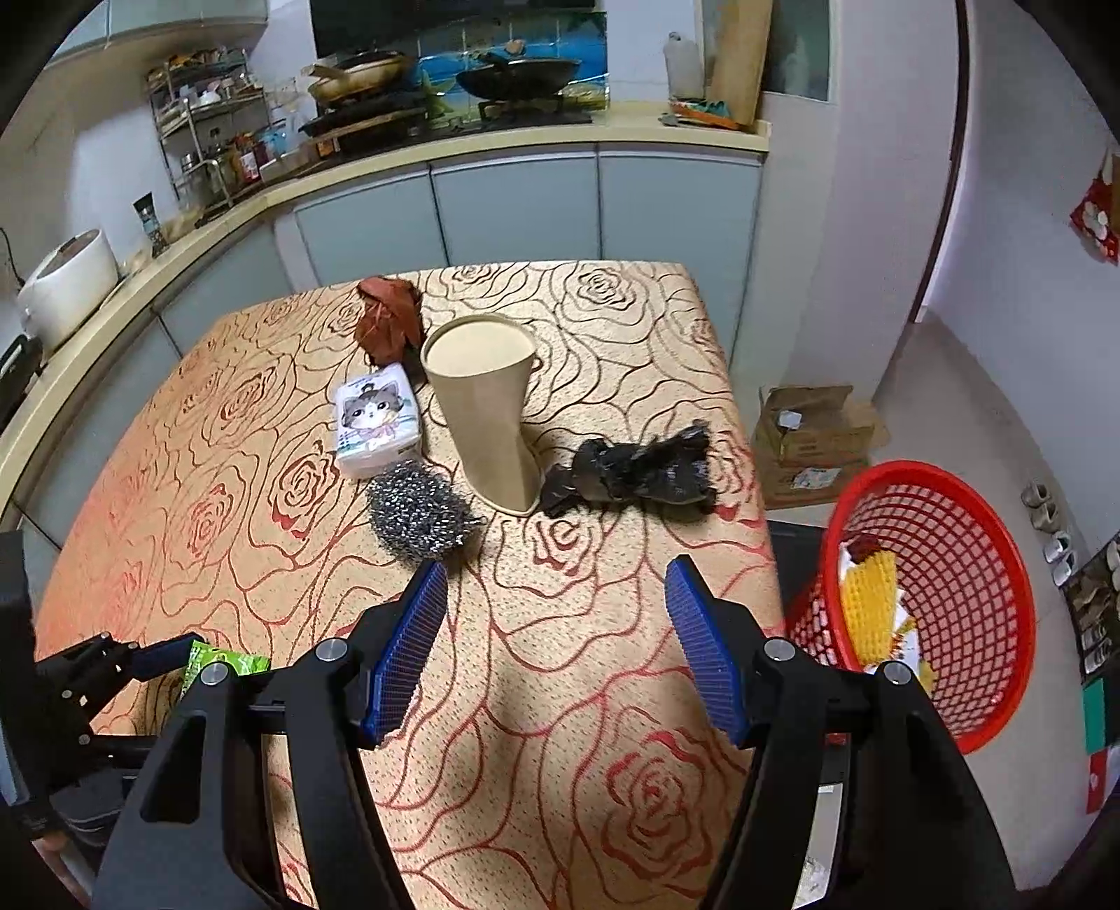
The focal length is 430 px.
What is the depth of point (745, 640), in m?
0.079
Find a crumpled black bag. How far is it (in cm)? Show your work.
Location: (633, 471)
Edge pixels: (547, 472), (709, 466)
Size in the image = sqrt((709 - 547)^2 + (472 - 466)^2) = 162 px
Real size: about 8.2 cm
Distance = focal length * real size / size in the image = 430 * 8.2 / 162 = 21.8 cm
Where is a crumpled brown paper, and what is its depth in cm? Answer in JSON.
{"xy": [389, 323], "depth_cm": 25.7}
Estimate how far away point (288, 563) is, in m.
0.215
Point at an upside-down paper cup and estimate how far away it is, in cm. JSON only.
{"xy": [489, 414], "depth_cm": 18.6}
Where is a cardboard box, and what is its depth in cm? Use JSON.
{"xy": [812, 435], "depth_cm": 82.7}
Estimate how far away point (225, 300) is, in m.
0.665
